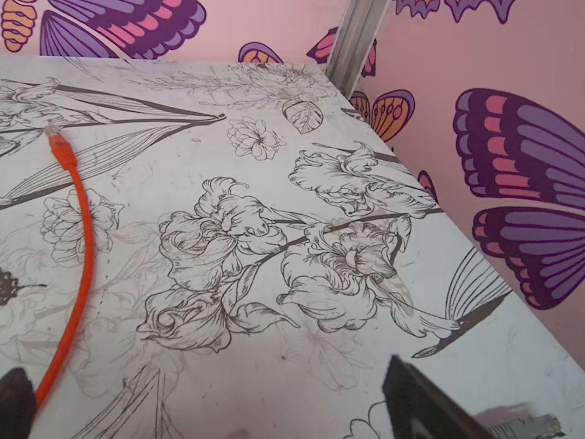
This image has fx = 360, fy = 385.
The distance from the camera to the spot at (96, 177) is twenty-six centimetres.
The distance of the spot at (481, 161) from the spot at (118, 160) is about thirty-three centimetres.
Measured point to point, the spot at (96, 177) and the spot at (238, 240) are twelve centimetres apart.
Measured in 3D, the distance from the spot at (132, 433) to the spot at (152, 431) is one centimetre.
